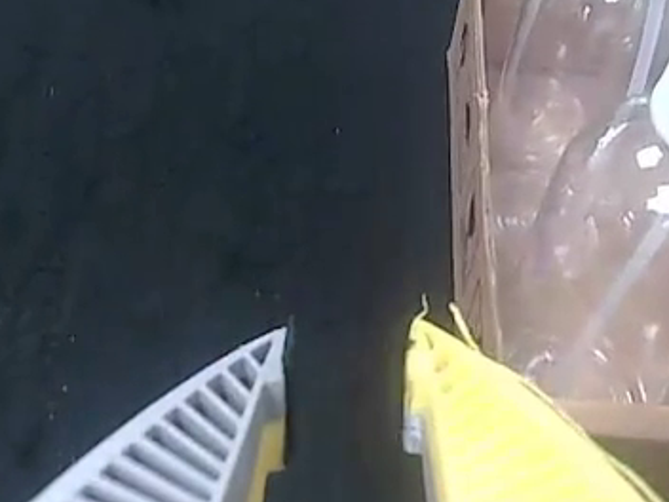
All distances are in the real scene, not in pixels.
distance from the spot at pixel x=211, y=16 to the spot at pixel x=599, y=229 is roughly 17.9 cm
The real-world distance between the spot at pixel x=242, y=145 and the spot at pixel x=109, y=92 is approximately 4.7 cm.
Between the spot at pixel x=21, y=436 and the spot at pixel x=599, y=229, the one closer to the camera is the spot at pixel x=599, y=229.
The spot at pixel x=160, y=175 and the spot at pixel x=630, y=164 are 14.8 cm apart.
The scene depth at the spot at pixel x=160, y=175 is 25.4 cm.
